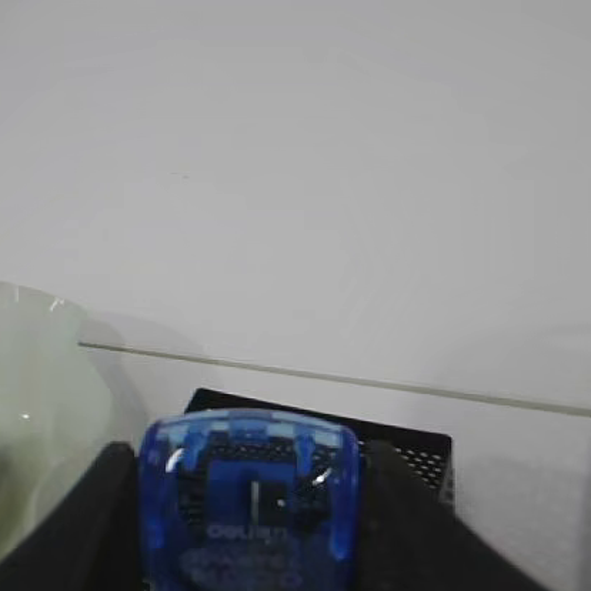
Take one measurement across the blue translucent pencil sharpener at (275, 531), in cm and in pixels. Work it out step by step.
Real size ≈ 3.3 cm
Opposite edges: (142, 531), (354, 531)
Size in the image = 354 - 142 = 212 px
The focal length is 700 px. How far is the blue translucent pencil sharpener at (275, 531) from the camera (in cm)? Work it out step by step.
Distance = focal length · real size / size in the image = 700 · 3.3 / 212 = 10.9 cm
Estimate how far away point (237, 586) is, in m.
0.107
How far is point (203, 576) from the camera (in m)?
0.107
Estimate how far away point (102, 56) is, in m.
0.703
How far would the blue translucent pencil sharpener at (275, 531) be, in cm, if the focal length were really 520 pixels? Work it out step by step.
Distance = focal length · real size / size in the image = 520 · 3.3 / 212 = 8.1 cm
